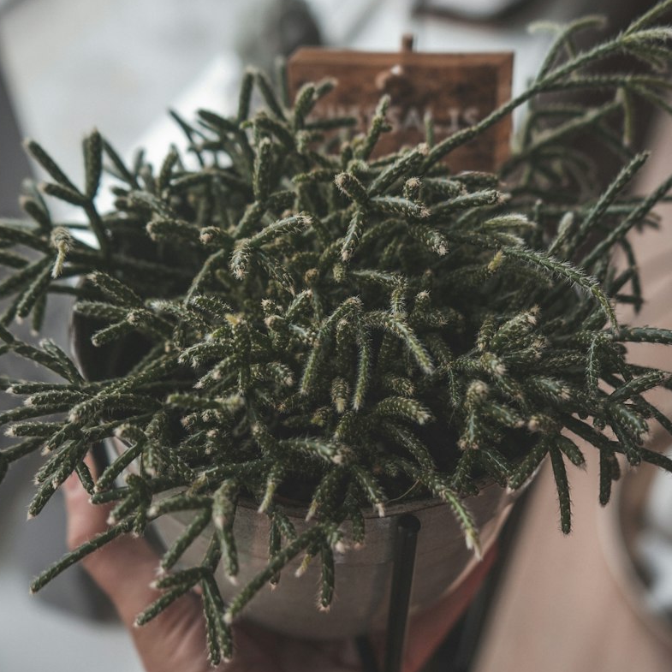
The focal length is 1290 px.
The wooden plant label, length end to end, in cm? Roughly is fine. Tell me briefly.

Maybe 9cm.

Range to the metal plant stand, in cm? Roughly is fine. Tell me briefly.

Somewhere near 49cm.

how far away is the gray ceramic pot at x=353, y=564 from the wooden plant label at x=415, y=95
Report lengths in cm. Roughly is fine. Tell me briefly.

About 19cm apart.

